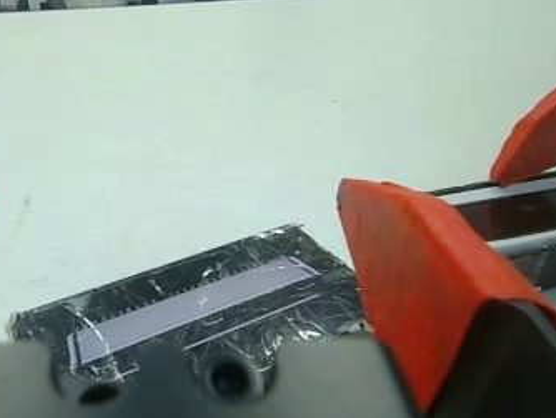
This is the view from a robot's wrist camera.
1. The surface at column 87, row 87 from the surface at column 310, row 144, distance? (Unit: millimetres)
173
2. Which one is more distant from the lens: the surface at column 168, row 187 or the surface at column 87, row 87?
surface at column 87, row 87
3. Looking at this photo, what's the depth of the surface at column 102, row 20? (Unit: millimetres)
514
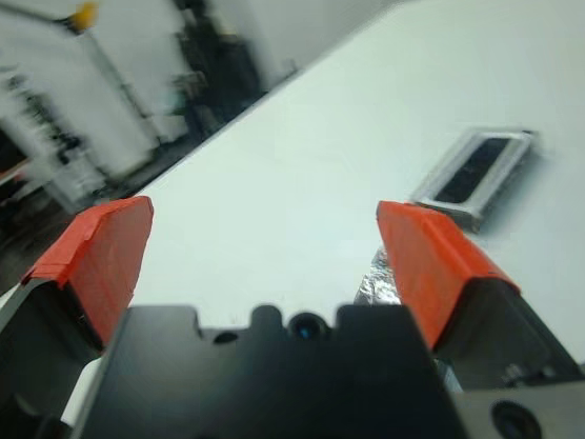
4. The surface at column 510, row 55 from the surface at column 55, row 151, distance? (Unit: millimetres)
1839
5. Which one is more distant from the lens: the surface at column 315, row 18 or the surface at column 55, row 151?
surface at column 315, row 18
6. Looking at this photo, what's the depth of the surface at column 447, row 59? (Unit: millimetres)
505
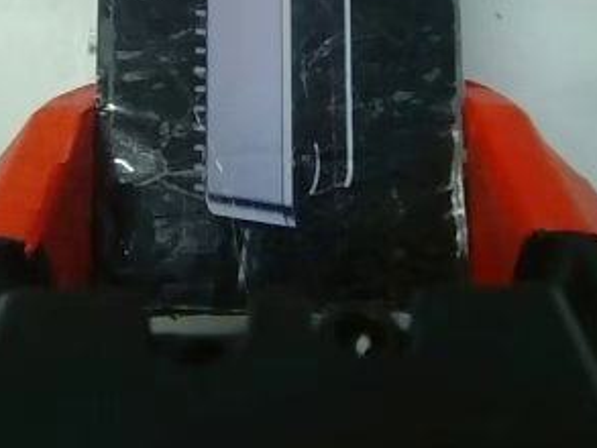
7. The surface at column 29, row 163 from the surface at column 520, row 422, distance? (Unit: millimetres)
74
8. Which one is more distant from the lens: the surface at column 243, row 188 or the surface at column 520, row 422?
surface at column 243, row 188
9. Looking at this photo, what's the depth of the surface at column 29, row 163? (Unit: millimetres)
91
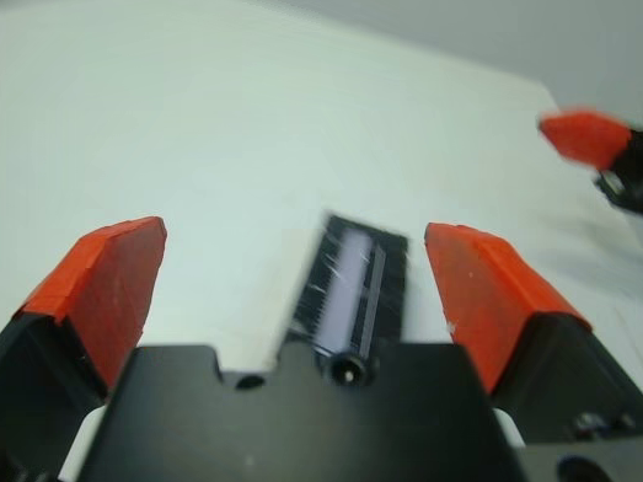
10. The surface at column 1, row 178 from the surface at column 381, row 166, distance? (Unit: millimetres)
283
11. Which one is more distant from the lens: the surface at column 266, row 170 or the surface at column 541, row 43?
surface at column 541, row 43
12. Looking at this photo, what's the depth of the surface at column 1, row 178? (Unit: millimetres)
210
